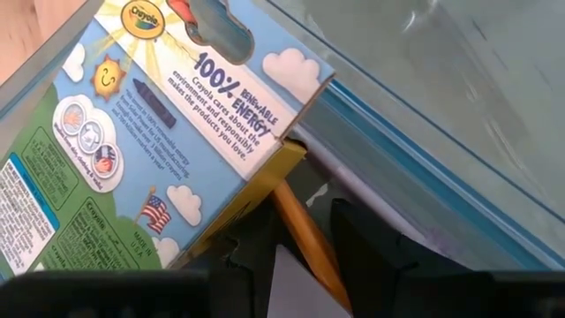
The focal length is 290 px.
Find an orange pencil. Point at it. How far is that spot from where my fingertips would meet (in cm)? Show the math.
Where the fingertips would meet: pixel (307, 209), depth ~ 10.9 cm
Orange pencil: pixel (304, 231), depth ~ 9.1 cm
Ahead = object depth - fingertip depth = 9.1 - 10.9 = -1.8 cm
Right of the fingertips ~ -0.3 cm
Down from the fingertips ~ 0.4 cm
Straight-line distance = sqrt(ahead**2 + right**2 + down**2) = sqrt((-1.8)**2 + (-0.3)**2 + 0.4**2) = 1.9 cm
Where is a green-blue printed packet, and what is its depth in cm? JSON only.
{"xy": [159, 124], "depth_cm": 7.9}
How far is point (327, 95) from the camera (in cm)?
11.3
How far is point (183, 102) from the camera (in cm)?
7.8
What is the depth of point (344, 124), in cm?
11.0
